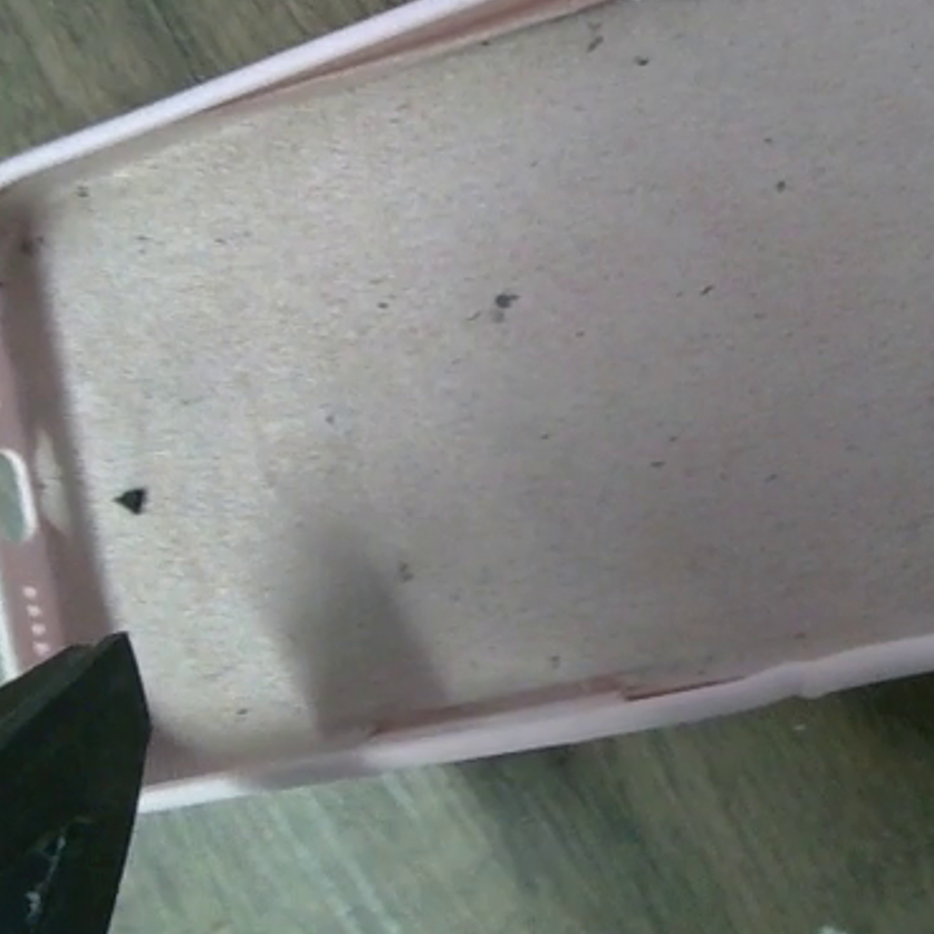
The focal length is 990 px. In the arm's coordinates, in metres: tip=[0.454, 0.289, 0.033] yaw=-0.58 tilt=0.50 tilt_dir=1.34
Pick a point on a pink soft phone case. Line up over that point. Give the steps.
Pink soft phone case: at (584, 331)
Going straight down, the gripper lands at: (592, 673)
Error right in the picture: about -0.001 m
Error up in the picture: about 0.038 m
Picture right, in the arm's axes = (cos(yaw), sin(yaw)) = (cos(-0.58), sin(-0.58)) = (0.836, -0.548)
Picture up, in the arm's axes = (-sin(yaw), cos(yaw)) = (0.548, 0.836)
Move = error right * picture right + error up * picture up = -0.001 * (0.836, -0.548) + 0.038 * (0.548, 0.836) = (0.020, 0.032) m
Target = tip + move = (0.454, 0.289) + (0.020, 0.032) = (0.474, 0.321) m
Length of the move = sqrt(0.020^2 + 0.032^2) = 0.038 m
Already lined up (within 0.02 m)? 0.038 >= 0.02, so no
